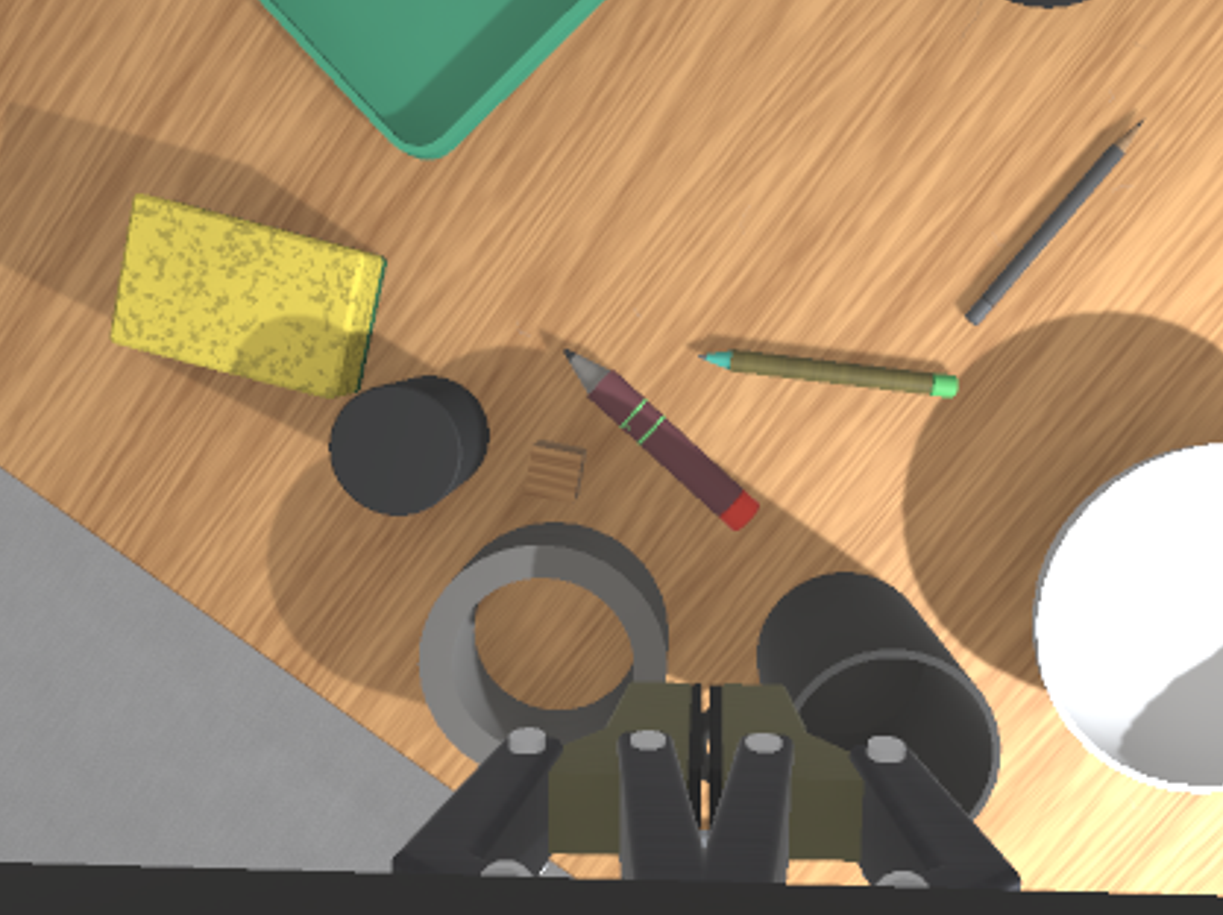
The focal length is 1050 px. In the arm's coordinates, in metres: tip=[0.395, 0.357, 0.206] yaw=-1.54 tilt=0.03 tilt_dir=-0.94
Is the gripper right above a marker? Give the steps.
Marker: at (664, 441)
Where the gripper would land: (691, 454)
Error right in the picture: about -0.012 m
Error up in the picture: about 0.006 m
Picture right, in the arm's axes = (cos(yaw), sin(yaw)) = (cos(-1.54), sin(-1.54)) = (0.031, -1.000)
Picture up, in the arm's axes = (-sin(yaw), cos(yaw)) = (1.000, 0.031)
Move = error right * picture right + error up * picture up = -0.012 * (0.031, -1.000) + 0.006 * (1.000, 0.031) = (0.006, 0.012) m
New position = tip + move = (0.395, 0.357) + (0.006, 0.012) = (0.401, 0.369) m
Length of the move = sqrt(0.006^2 + 0.012^2) = 0.013 m
Lined up (within 0.02 m)? 0.013 < 0.02, so yes
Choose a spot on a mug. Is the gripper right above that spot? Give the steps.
Mug: at (884, 690)
Where the gripper would land: (691, 454)
Error right in the picture: about 0.090 m
Error up in the picture: about -0.111 m
Picture right, in the arm's axes = (cos(yaw), sin(yaw)) = (cos(-1.54), sin(-1.54)) = (0.031, -1.000)
Picture up, in the arm's axes = (-sin(yaw), cos(yaw)) = (1.000, 0.031)
Move = error right * picture right + error up * picture up = 0.090 * (0.031, -1.000) + (-0.111) * (1.000, 0.031) = (-0.108, -0.093) m
New position = tip + move = (0.395, 0.357) + (-0.108, -0.093) = (0.287, 0.264) m
Length of the move = sqrt((-0.108)^2 + (-0.093)^2) = 0.143 m
Lined up (within 0.02 m)? 0.143 >= 0.02, so no
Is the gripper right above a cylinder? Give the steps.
Cylinder: at (409, 444)
Where the gripper would land: (691, 454)
Error right in the picture: about -0.111 m
Error up in the picture: about 0.009 m
Picture right, in the arm's axes = (cos(yaw), sin(yaw)) = (cos(-1.54), sin(-1.54)) = (0.031, -1.000)
Picture up, in the arm's axes = (-sin(yaw), cos(yaw)) = (1.000, 0.031)
Move = error right * picture right + error up * picture up = -0.111 * (0.031, -1.000) + 0.009 * (1.000, 0.031) = (0.006, 0.111) m
New position = tip + move = (0.395, 0.357) + (0.006, 0.111) = (0.401, 0.468) m
Length of the move = sqrt(0.006^2 + 0.111^2) = 0.111 m
Lined up (within 0.02 m)? 0.111 >= 0.02, so no
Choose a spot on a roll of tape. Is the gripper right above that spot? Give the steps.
Roll of tape: at (461, 667)
Where the gripper would land: (691, 454)
Error right in the picture: about -0.099 m
Error up in the picture: about -0.091 m
Picture right, in the arm's axes = (cos(yaw), sin(yaw)) = (cos(-1.54), sin(-1.54)) = (0.031, -1.000)
Picture up, in the arm's axes = (-sin(yaw), cos(yaw)) = (1.000, 0.031)
Move = error right * picture right + error up * picture up = -0.099 * (0.031, -1.000) + (-0.091) * (1.000, 0.031) = (-0.094, 0.096) m
New position = tip + move = (0.395, 0.357) + (-0.094, 0.096) = (0.301, 0.453) m
Length of the move = sqrt((-0.094)^2 + 0.096^2) = 0.134 m
Lined up (within 0.02 m)? 0.134 >= 0.02, so no
